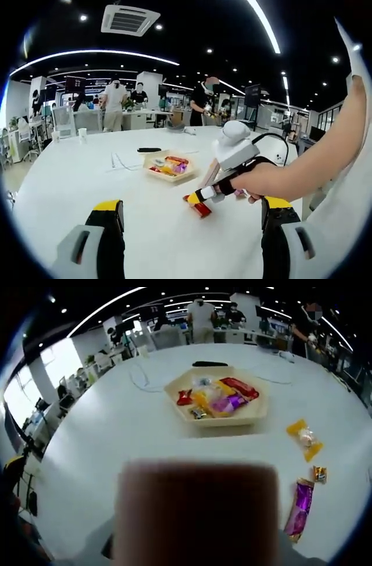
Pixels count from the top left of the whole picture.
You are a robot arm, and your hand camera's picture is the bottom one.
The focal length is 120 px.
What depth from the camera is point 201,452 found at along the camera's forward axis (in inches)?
6.68

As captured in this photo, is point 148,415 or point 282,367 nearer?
point 148,415

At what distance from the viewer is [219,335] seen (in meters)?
2.028

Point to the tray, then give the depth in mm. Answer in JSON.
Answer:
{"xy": [216, 403], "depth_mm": 199}

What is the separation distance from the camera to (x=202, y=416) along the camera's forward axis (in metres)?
0.200

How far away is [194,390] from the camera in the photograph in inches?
9.64

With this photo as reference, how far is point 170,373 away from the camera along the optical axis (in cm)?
37.4

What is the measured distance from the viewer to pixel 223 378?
274mm

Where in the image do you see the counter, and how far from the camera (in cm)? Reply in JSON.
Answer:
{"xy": [105, 438], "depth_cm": 21.9}

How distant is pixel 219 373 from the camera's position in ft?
0.941

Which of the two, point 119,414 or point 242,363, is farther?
point 242,363

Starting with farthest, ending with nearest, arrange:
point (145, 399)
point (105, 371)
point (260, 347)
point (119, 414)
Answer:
point (105, 371)
point (260, 347)
point (145, 399)
point (119, 414)

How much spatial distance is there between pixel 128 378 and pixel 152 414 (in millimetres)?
305

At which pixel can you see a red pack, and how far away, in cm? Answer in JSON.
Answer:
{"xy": [239, 387], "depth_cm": 23.4}

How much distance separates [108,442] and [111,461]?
0.051 metres

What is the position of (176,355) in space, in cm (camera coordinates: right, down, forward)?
(-5.8, -37.2, 52.6)

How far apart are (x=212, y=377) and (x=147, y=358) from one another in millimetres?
521

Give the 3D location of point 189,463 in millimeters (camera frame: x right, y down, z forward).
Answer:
(2, 41, 152)

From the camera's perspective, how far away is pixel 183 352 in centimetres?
56.5

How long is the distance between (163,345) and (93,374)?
9.003 ft
